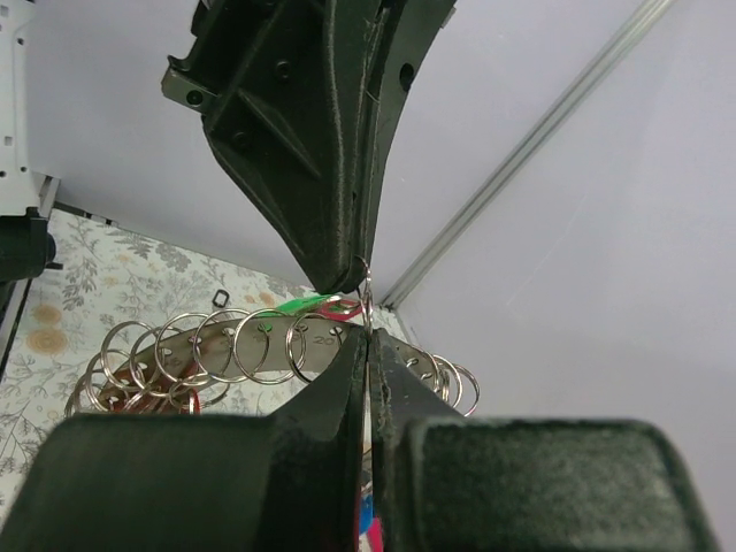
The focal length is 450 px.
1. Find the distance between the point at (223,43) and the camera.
It's 16.1 cm away.
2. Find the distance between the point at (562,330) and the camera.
It's 78.5 cm away.
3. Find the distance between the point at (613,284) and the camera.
It's 73.8 cm away.
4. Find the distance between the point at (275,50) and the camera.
It's 15.4 cm away.
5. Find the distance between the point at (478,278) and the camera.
It's 95.7 cm away.
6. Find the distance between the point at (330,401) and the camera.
It's 8.6 cm away.
